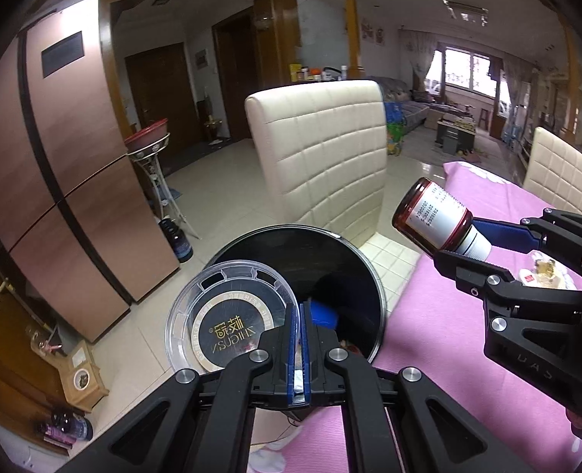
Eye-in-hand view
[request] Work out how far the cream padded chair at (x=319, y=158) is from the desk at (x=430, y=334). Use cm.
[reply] 37.0 centimetres
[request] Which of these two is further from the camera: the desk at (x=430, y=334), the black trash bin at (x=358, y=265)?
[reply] the black trash bin
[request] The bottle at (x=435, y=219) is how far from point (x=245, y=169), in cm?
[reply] 252.8 centimetres
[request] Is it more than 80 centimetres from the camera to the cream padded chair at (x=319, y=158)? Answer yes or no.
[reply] no
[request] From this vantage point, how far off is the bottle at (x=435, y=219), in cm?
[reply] 12.0 centimetres
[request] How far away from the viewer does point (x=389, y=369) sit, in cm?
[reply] 18.0 centimetres
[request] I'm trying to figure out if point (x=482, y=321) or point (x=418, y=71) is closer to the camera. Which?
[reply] point (x=482, y=321)
